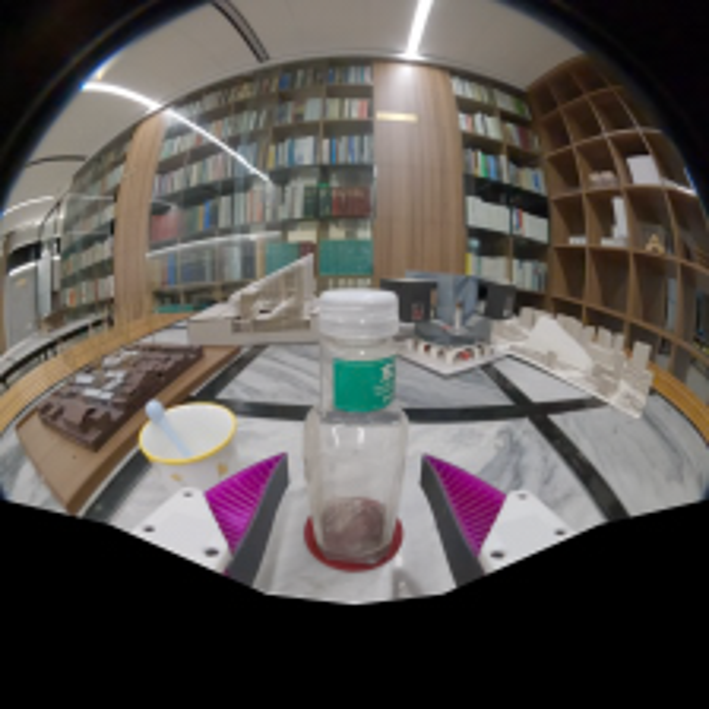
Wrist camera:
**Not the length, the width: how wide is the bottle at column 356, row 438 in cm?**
About 5.7 centimeters.

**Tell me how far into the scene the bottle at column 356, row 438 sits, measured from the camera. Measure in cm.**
About 14.2 centimeters.

